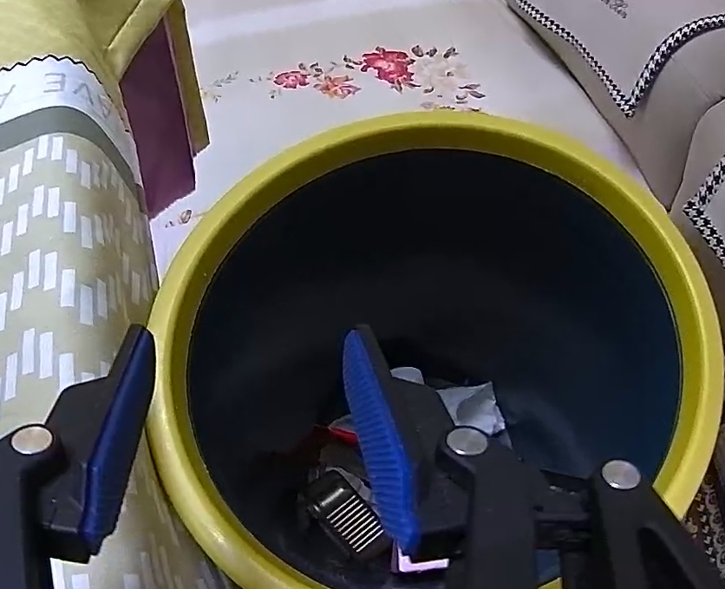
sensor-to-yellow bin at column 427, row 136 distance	25.5 cm.
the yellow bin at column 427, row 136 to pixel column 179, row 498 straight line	19.6 cm.
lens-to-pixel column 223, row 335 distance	24.2 cm.
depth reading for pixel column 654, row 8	67.8 cm.
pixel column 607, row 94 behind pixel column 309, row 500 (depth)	52.4 cm.
